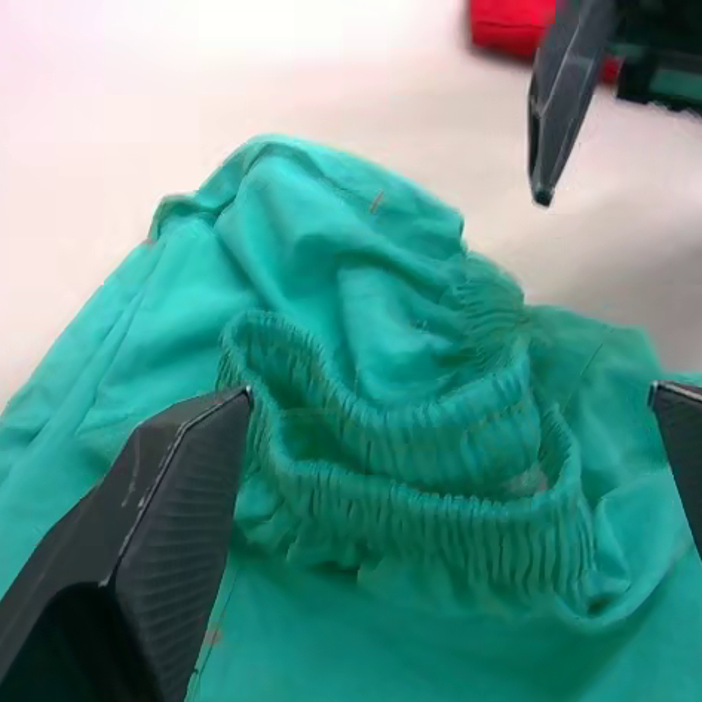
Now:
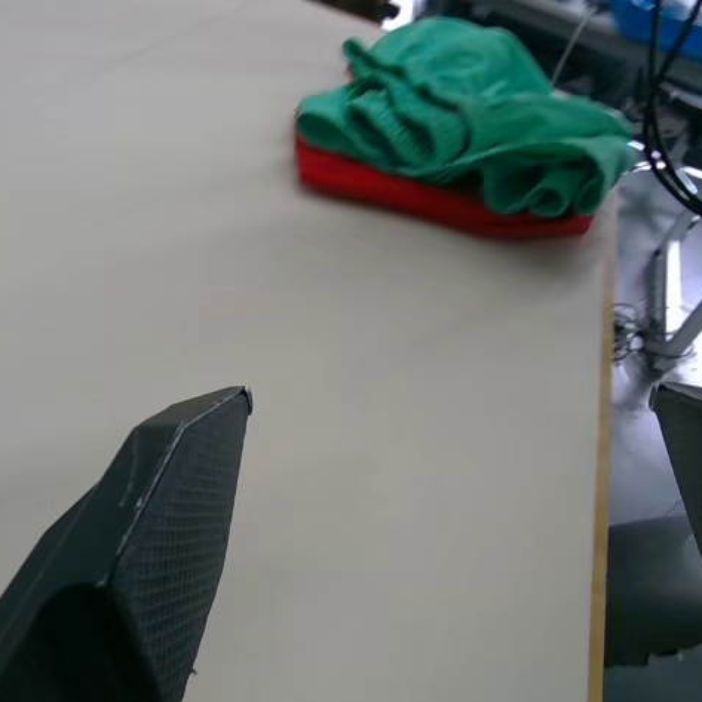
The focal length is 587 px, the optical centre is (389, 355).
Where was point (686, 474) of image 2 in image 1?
on the gripper
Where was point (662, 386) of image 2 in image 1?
on the gripper
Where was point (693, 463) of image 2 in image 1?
on the gripper
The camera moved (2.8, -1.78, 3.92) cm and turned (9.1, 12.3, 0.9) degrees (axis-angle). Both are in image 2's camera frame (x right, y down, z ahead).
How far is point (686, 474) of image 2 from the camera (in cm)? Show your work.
Same point in image 1: it moves with the camera, so can't triangulate
Depth by eye ≈ 9.1 cm
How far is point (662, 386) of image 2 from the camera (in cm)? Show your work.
Same point in image 1: it moves with the camera, so can't triangulate
Depth by eye ≈ 9.9 cm
